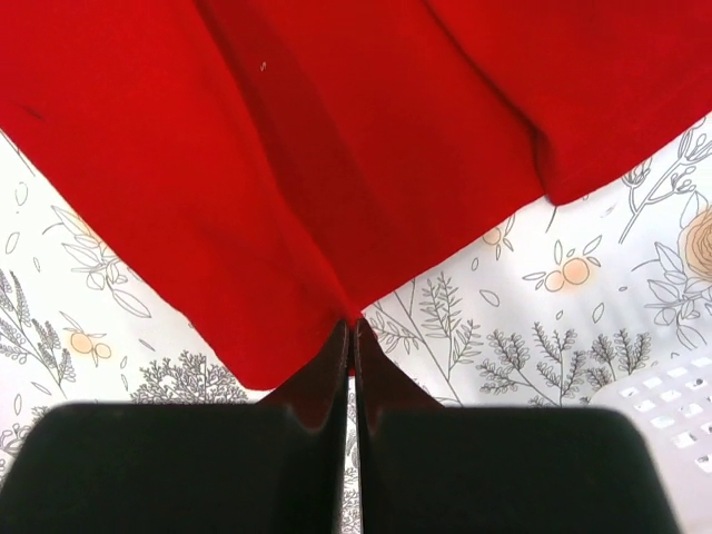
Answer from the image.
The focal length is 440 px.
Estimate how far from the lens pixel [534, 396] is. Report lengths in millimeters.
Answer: The depth is 216 mm.
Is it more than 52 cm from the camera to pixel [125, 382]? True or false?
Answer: False.
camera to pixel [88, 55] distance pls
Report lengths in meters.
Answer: Approximately 0.17 m.
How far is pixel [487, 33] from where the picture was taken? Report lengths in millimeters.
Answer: Estimated at 156 mm.
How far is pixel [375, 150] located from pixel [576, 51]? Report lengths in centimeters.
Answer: ~8 cm
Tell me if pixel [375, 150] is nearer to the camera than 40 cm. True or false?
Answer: True.
